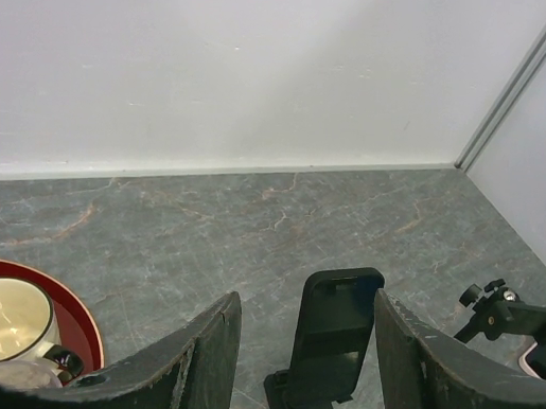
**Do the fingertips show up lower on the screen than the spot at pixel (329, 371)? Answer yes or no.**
no

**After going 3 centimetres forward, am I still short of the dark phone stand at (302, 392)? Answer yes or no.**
yes

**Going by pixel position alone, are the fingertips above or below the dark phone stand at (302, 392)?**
above

